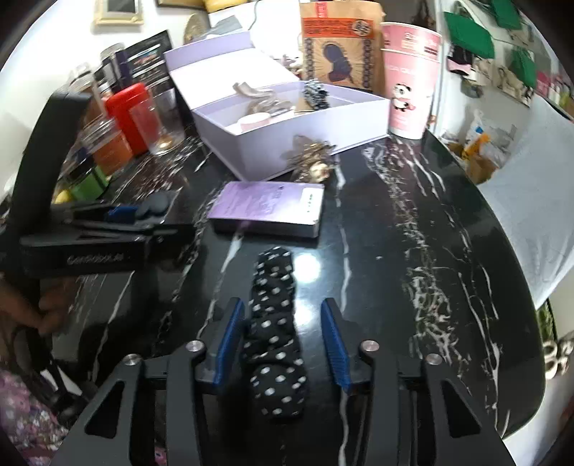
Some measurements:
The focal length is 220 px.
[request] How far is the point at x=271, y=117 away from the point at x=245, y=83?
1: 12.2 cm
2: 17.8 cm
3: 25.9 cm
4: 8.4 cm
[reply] 4
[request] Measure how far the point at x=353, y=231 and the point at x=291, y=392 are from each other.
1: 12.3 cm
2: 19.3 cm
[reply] 1
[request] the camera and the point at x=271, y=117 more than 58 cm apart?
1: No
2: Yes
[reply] 1
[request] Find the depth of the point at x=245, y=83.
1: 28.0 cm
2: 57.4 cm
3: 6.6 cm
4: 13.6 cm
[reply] 1
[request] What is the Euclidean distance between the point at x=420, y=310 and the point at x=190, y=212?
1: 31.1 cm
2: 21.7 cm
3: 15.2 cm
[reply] 2
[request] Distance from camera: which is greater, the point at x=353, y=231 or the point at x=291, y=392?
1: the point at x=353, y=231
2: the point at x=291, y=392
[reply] 1
